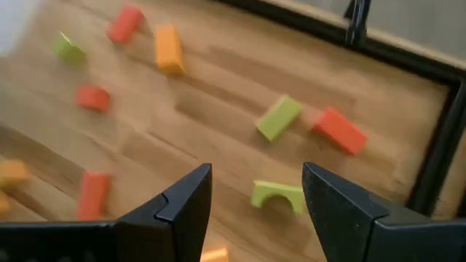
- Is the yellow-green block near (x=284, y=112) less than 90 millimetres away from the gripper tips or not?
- No
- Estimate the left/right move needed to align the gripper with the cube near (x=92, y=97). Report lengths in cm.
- Left 21.7 centimetres
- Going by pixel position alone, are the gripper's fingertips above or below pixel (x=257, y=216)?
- Above
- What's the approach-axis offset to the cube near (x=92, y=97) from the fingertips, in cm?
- 23.5 centimetres
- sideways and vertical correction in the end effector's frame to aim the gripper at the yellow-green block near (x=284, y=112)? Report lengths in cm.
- Right 5.3 centimetres; down 3.2 centimetres
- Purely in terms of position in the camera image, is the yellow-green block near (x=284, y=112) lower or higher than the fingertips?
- Higher
